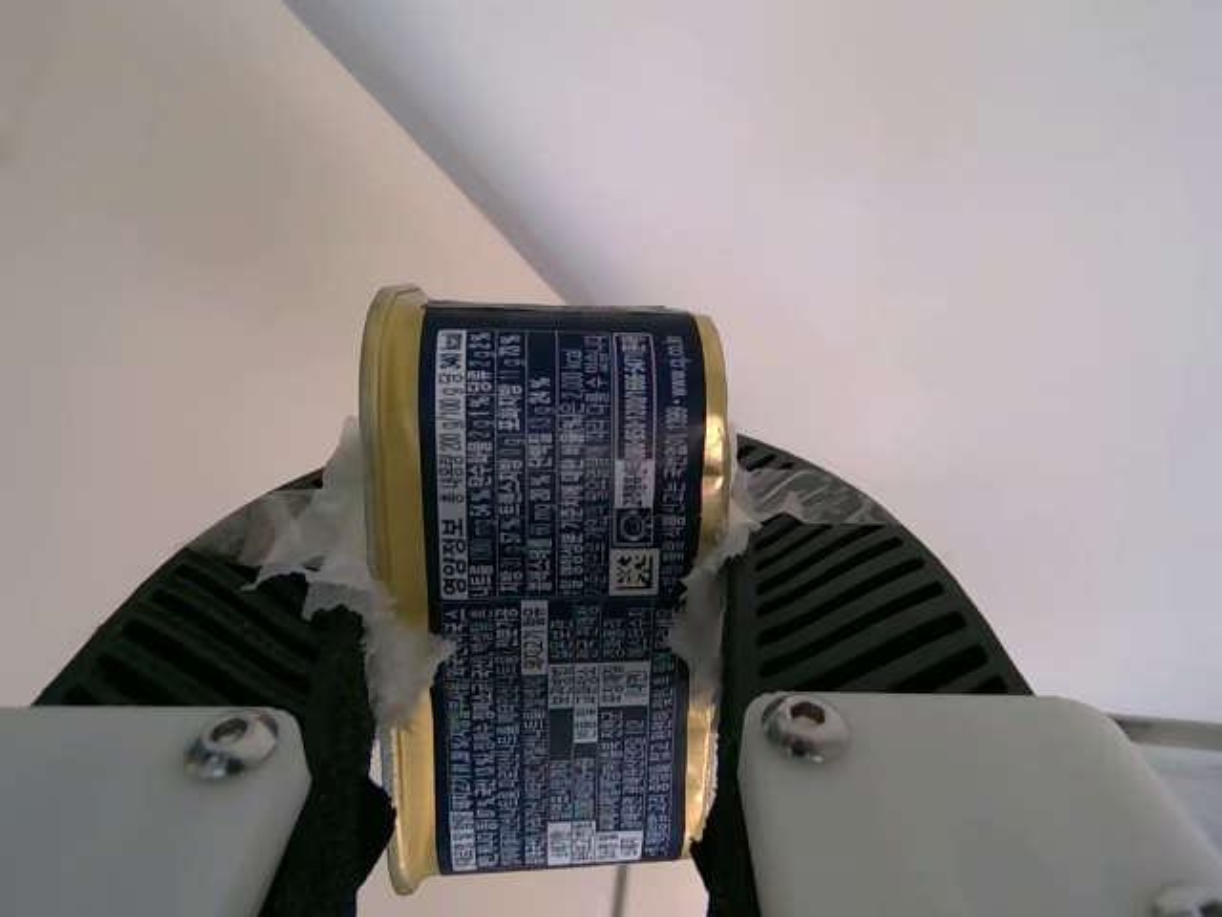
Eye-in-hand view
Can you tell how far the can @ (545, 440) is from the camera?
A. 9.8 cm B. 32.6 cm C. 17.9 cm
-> A
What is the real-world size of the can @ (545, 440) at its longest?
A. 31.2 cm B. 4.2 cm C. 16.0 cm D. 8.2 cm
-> D
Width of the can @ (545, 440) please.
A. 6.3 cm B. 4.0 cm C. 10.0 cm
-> B
